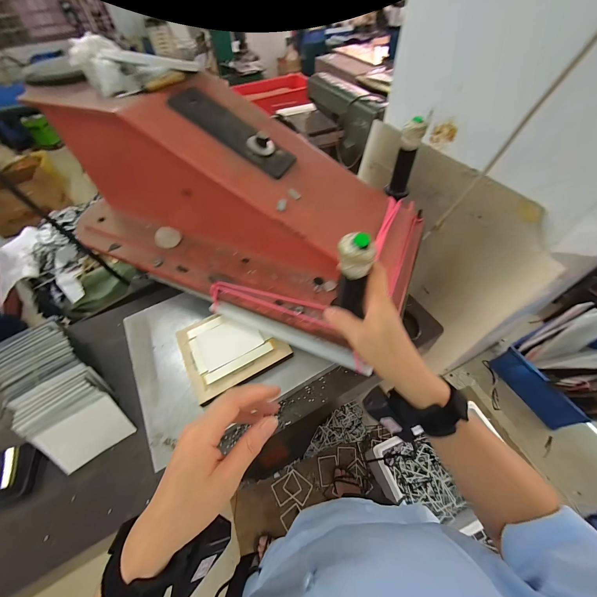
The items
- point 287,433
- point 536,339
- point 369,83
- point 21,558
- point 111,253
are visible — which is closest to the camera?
point 21,558

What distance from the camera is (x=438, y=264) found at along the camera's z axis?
70.6 cm

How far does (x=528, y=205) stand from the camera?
1.609ft

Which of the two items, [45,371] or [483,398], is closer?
[45,371]

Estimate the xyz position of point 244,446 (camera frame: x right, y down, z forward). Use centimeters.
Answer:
(-4.7, 12.8, 22.5)

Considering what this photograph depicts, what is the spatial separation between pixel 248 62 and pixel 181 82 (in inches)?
95.84

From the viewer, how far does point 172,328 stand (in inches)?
20.97

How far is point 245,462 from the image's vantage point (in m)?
0.222

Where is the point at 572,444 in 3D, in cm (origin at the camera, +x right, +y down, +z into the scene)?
(127.9, 68.4, 120.9)

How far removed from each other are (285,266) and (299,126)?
3.901 ft

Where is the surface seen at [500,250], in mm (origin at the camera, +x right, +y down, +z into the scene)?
(453, -109, 582)

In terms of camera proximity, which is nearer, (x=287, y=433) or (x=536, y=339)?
(x=287, y=433)

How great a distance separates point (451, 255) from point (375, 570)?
656 millimetres

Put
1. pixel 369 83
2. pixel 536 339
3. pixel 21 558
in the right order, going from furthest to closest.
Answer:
pixel 369 83 → pixel 536 339 → pixel 21 558

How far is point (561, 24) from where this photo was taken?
381 millimetres

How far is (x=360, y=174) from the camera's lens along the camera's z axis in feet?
2.763

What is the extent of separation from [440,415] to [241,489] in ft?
3.788

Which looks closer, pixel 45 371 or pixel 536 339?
pixel 45 371

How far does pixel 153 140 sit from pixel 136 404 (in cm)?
42.5

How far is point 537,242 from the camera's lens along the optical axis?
51.5cm

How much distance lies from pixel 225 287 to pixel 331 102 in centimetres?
123.4

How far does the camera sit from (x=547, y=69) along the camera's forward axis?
40.7 cm

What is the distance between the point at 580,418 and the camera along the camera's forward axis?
45.35 inches
